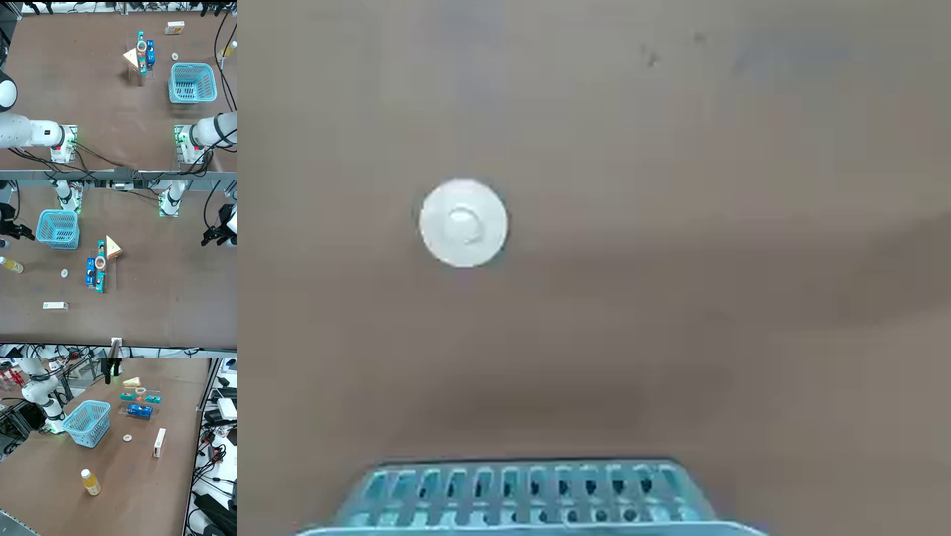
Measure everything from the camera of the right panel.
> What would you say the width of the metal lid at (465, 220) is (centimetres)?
6 centimetres.
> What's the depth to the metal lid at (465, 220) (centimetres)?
54 centimetres.
